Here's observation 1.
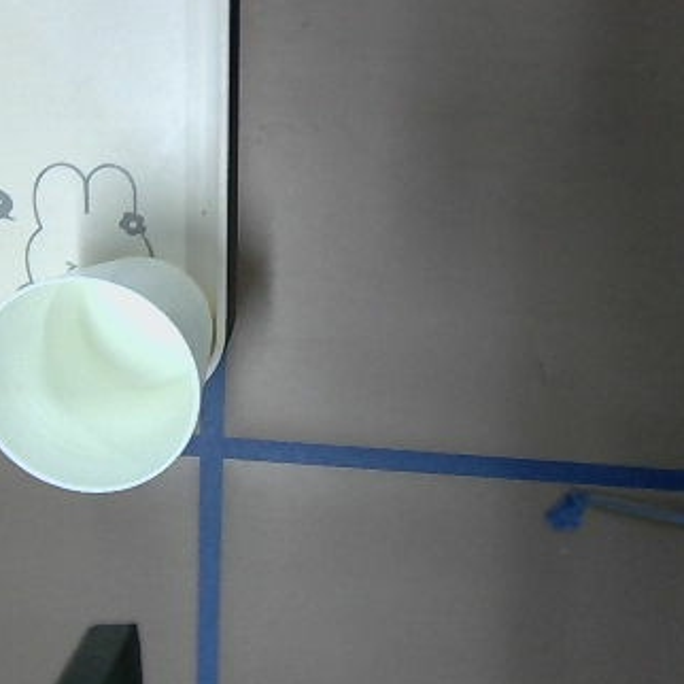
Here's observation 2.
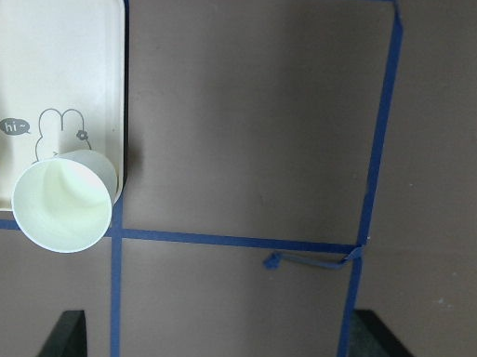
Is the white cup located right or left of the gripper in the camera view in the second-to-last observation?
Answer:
left
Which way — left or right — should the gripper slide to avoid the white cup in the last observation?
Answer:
right
